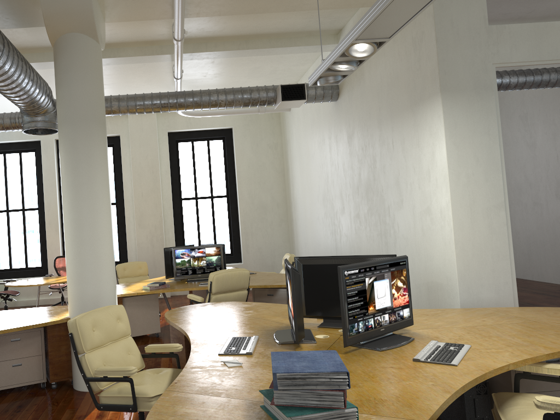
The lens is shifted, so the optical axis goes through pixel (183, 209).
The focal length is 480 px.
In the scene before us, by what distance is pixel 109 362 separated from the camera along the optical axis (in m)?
3.60

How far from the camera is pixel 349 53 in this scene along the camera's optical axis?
12.5ft

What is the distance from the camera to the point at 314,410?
78.5 inches

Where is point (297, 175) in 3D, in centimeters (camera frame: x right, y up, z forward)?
(249, 74, 1051)

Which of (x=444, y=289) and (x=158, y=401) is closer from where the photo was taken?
(x=158, y=401)

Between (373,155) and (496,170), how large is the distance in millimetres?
1843

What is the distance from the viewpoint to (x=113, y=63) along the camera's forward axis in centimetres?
775

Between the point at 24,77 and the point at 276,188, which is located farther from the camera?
the point at 276,188

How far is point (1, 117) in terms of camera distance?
8.21 m

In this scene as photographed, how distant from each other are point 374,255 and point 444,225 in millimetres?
1693

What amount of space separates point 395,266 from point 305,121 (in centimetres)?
664

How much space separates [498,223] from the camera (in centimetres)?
479

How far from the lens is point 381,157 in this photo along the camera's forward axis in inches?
247

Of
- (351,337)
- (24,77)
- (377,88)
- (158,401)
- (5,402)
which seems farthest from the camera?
(377,88)

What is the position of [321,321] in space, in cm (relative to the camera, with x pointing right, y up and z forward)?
(116, -93, 407)

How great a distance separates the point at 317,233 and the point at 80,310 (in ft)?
18.7

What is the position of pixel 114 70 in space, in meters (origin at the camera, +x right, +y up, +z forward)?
(-1.21, 2.45, 8.51)

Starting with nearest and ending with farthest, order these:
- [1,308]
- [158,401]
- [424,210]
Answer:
[158,401] < [424,210] < [1,308]

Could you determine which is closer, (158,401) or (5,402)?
(158,401)

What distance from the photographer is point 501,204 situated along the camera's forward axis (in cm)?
480

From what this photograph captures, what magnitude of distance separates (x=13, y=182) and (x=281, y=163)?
32.9ft

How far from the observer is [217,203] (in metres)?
19.7

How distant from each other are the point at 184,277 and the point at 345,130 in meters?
3.39
